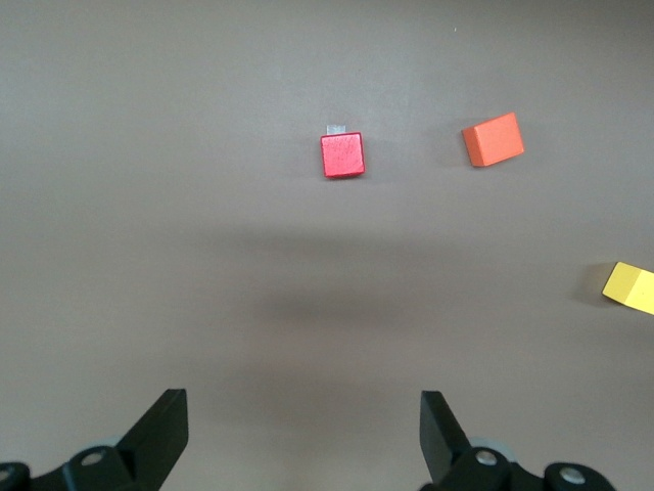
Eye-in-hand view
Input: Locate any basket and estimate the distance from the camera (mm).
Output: I don't see any basket in this image.
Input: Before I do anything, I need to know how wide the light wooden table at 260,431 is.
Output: This image doesn't seem to have a light wooden table in it.
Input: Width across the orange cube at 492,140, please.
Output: Roughly 64 mm.
